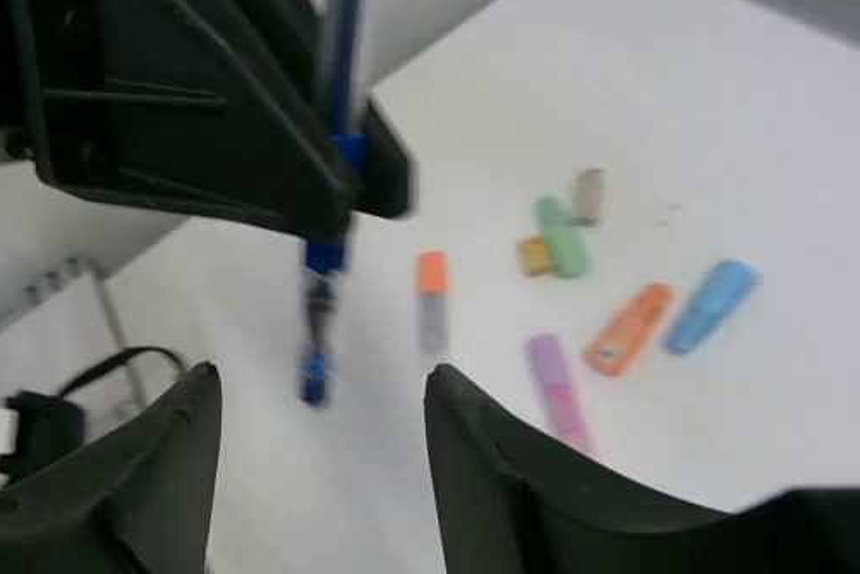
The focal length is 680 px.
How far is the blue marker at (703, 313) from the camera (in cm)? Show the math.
Actual size ~ 8.7 cm
Edge pixels: (671, 353), (745, 265)
Size in pixels = sqrt((745 - 671)**2 + (353 - 265)**2) = 115 px
Depth = focal length * actual size / size in pixels = 680 * 8.7 / 115 = 51.4 cm
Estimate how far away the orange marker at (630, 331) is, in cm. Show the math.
Actual size ~ 8.8 cm
Edge pixels: (596, 371), (670, 287)
Size in pixels = sqrt((670 - 596)**2 + (371 - 287)**2) = 112 px
Depth = focal length * actual size / size in pixels = 680 * 8.8 / 112 = 53.4 cm
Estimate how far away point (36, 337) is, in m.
0.753
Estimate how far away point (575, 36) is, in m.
0.699
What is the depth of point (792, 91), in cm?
57.0
